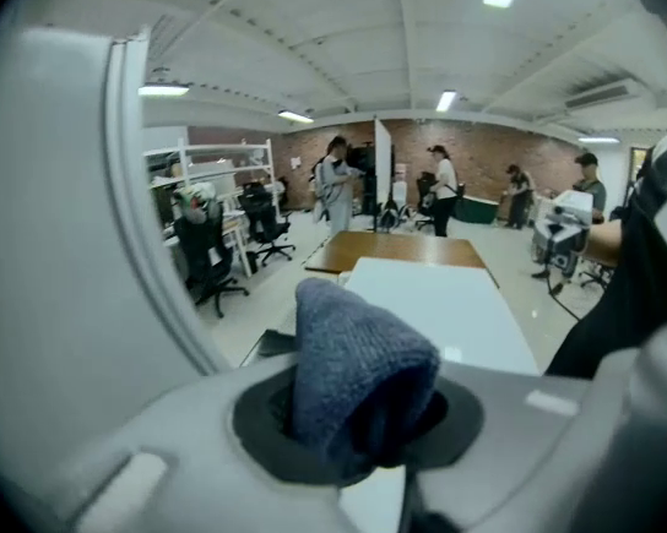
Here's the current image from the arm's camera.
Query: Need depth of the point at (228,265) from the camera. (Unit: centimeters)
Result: 172.4 cm
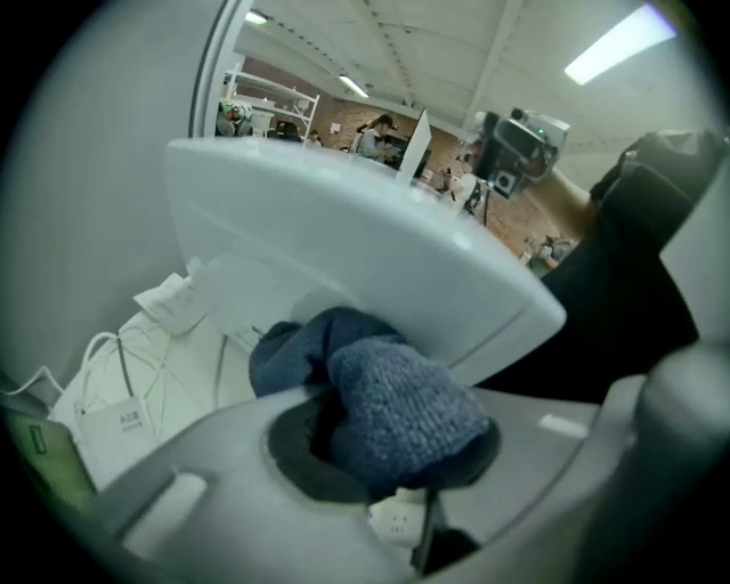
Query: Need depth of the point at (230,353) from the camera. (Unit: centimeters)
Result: 21.3 cm
